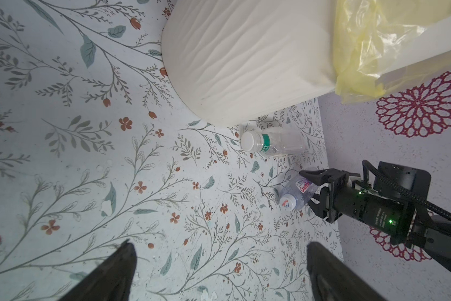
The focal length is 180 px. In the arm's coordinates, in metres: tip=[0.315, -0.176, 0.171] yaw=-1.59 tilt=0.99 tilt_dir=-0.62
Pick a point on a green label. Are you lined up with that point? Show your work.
Green label: pixel (265, 136)
Going straight down, the gripper lands at: (129, 229)
Offset right in the picture: about 0.226 m
Offset up in the picture: about 0.153 m
Picture right, in the arm's axes = (cos(yaw), sin(yaw)) = (cos(-1.59), sin(-1.59)) = (-0.019, -1.000)
Picture up, in the arm's axes = (-sin(yaw), cos(yaw)) = (1.000, -0.019)
Move = offset right * picture right + offset up * picture up = 0.226 * (-0.019, -1.000) + 0.153 * (1.000, -0.019) = (0.149, -0.229) m
New position = tip + move = (0.315, -0.176) + (0.149, -0.229) = (0.464, -0.405) m
Length of the move = sqrt(0.149^2 + (-0.229)^2) = 0.273 m
Lined up (within 0.02 m)? 0.273 >= 0.02, so no
